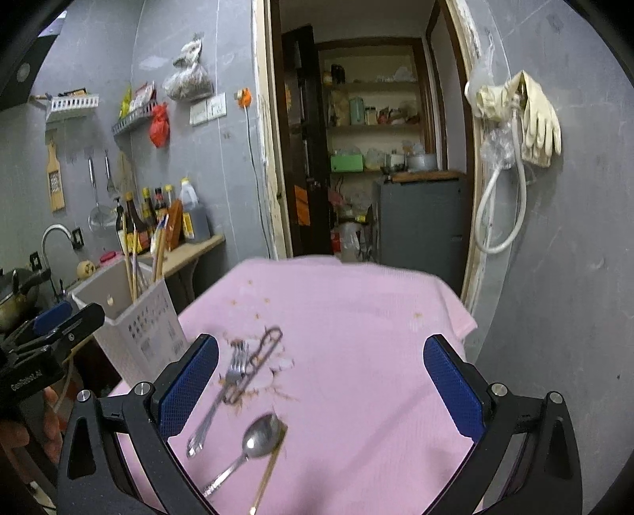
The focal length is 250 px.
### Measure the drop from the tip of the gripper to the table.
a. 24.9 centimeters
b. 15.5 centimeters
b.

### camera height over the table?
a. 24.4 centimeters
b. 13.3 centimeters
a.

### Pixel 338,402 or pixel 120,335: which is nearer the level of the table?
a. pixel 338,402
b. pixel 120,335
a.

